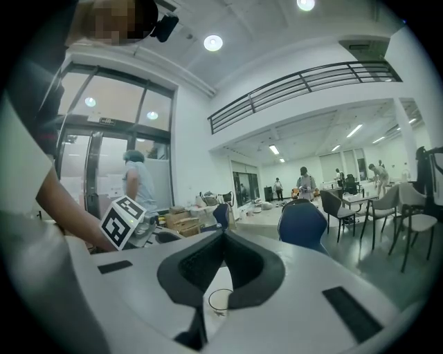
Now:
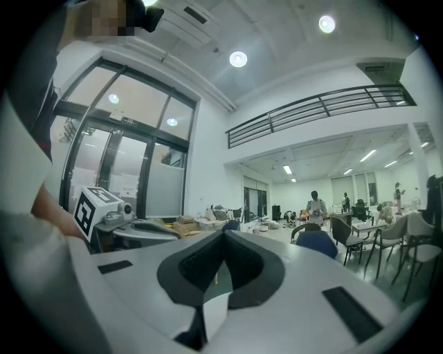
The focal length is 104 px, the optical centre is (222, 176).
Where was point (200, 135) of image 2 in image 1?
[181, 124]
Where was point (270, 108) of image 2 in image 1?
[251, 89]
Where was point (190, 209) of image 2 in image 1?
[179, 199]
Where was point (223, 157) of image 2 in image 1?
[208, 144]
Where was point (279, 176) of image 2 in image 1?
[267, 158]
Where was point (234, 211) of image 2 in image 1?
[224, 196]
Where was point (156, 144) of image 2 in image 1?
[137, 140]
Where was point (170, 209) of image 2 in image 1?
[160, 202]
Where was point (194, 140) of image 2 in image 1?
[175, 130]
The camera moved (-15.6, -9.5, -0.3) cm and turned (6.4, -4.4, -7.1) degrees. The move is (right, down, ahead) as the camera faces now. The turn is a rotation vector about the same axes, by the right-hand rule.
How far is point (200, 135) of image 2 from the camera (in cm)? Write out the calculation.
In image 1: (181, 124)
Lens distortion: too large to triangulate
Estimated depth: about 323.8 cm
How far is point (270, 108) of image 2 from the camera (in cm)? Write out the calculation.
In image 1: (251, 89)
Lens distortion: too large to triangulate
Estimated depth: about 311.0 cm
